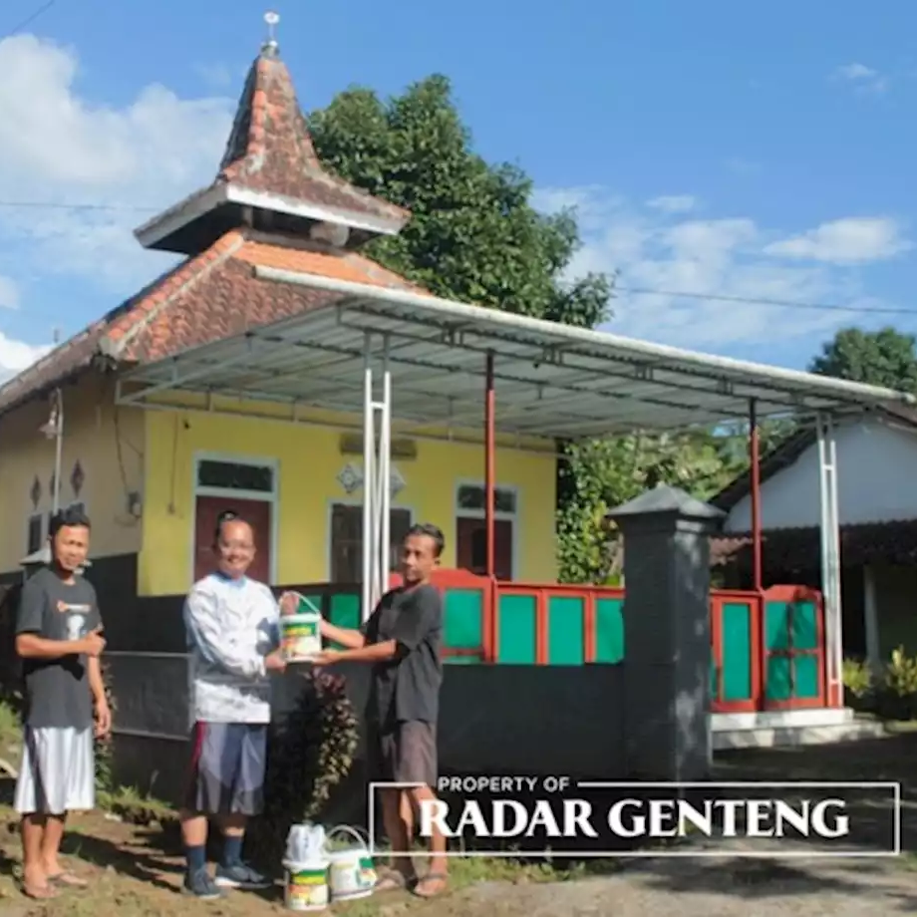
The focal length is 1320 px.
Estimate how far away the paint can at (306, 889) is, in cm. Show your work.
Opposite edges: (306, 862), (306, 911)
True span ≈ 22.4 cm
Apparent span = 911 - 862 = 49 px
Depth = focal length * true span / apparent span = 1320 * 22.4 / 49 = 603.4 cm
